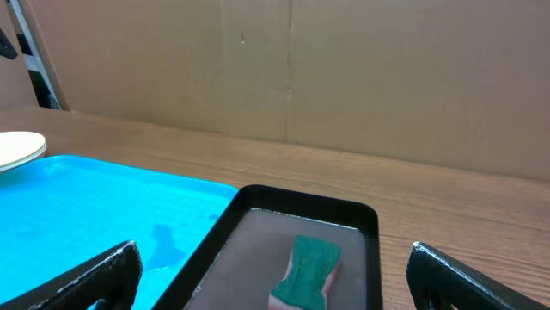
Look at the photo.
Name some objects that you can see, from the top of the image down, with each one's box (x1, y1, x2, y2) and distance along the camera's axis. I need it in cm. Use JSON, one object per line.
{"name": "white plate", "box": [0, 132, 46, 172], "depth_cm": 55.0}
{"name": "blue tray", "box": [0, 155, 237, 310], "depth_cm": 39.8}
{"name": "black tray", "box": [154, 185, 382, 310], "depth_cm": 36.9}
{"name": "green sponge", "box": [271, 235, 341, 310], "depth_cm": 26.7}

